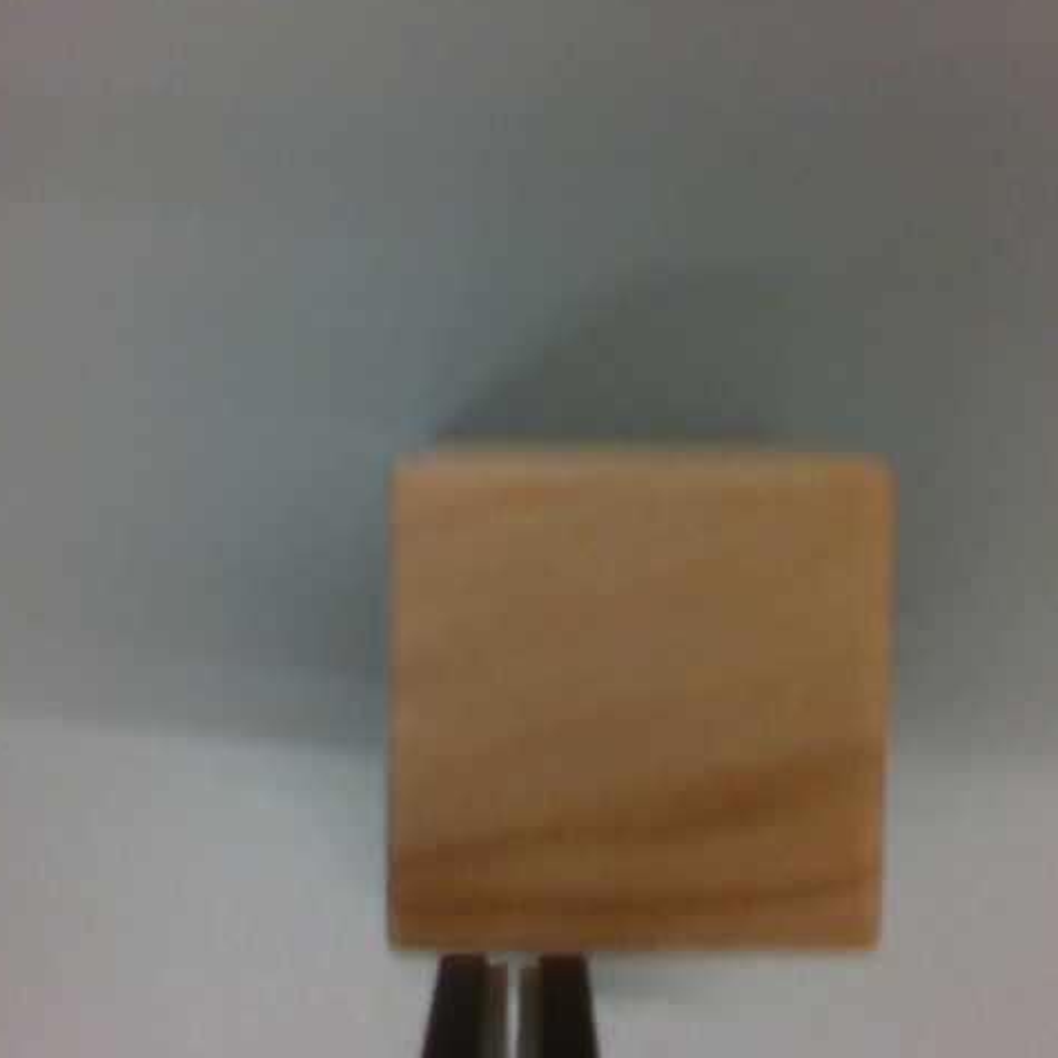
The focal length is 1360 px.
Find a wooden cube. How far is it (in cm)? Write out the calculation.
Location: (638, 633)
Endpoints: (392, 694), (884, 701)
Span in pixels = √((884 − 392)² + (701 − 694)²) = 492 px
Real span ≈ 4.1 cm
Distance = focal length × real span / span in pixels = 1360 × 4.1 / 492 = 11.3 cm
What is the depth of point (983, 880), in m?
0.16
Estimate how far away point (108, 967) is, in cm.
15.9
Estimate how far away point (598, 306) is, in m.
0.15
